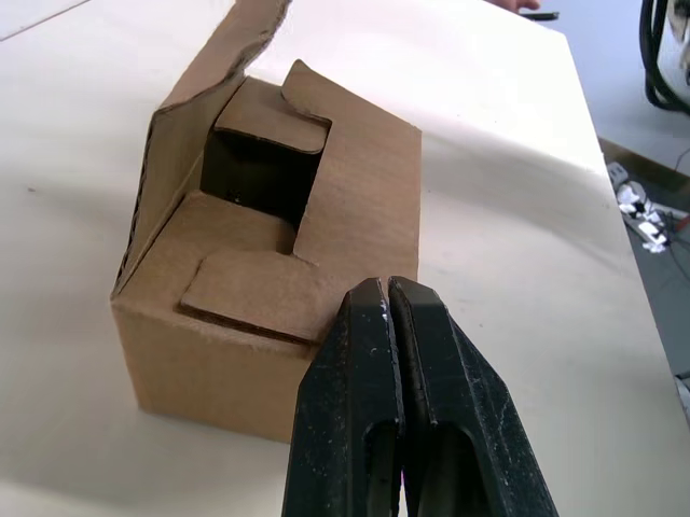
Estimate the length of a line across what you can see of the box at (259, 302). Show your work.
Real size ≈ 12.0 cm
Edges: (232, 429), (311, 71)
Apparent size = √((311 − 232)² + (429 − 71)²) = 367 px
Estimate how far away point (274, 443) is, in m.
0.124
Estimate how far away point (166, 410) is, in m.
0.120
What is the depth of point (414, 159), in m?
0.148
